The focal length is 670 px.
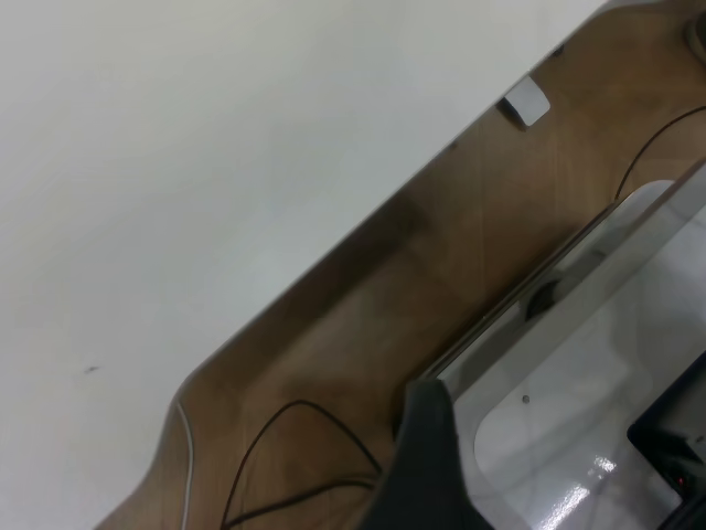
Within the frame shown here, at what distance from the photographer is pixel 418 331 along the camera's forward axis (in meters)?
0.978

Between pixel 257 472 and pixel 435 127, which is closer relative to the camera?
pixel 435 127

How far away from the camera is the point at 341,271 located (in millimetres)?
987

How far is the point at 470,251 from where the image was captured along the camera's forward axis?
1013 millimetres

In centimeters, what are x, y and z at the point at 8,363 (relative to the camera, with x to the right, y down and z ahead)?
(-15.9, 4.1, 30.9)

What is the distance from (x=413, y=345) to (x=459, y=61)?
0.657m

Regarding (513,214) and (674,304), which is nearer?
(674,304)

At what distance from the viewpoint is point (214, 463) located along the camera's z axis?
2.991 ft

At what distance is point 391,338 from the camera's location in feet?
3.191

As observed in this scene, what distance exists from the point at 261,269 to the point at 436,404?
0.747ft

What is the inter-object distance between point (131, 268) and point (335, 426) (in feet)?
2.148

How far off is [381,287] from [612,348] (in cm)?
42.2

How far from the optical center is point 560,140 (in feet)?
3.483

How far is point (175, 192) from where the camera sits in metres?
0.333

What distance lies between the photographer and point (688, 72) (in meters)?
1.106

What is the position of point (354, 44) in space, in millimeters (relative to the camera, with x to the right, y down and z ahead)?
(-3, -117, 348)

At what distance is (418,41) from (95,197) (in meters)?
0.179

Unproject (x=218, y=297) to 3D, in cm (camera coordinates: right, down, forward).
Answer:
(-6.8, 1.2, 32.6)

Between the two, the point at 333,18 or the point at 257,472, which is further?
the point at 257,472

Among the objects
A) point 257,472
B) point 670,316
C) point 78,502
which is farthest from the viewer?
point 257,472

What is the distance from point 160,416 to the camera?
311 mm

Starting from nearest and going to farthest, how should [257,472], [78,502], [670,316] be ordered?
[78,502]
[670,316]
[257,472]

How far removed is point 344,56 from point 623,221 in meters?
0.469
